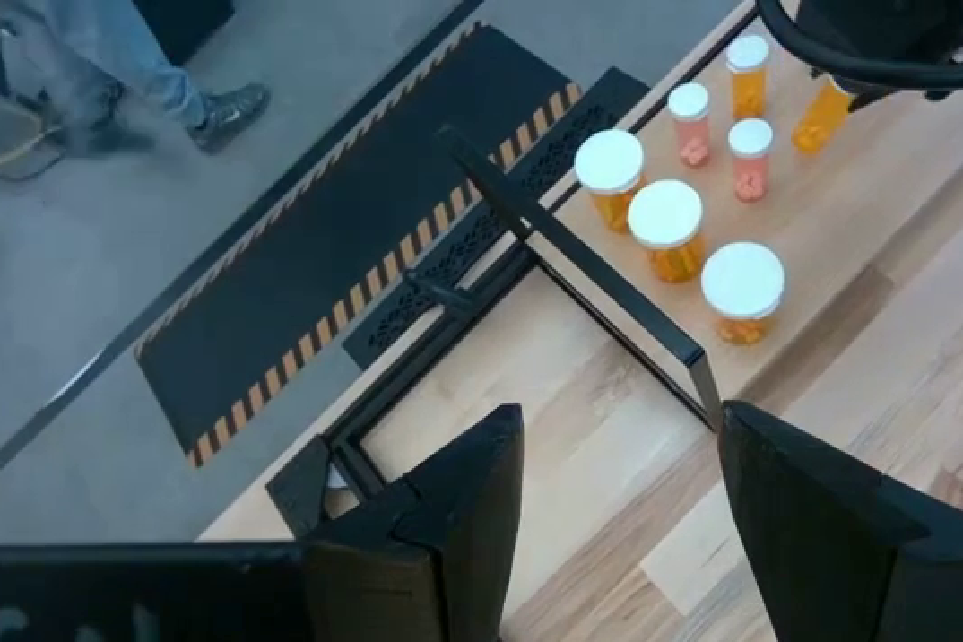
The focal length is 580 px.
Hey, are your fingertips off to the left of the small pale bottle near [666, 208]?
Yes

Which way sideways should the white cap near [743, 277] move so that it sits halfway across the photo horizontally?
left

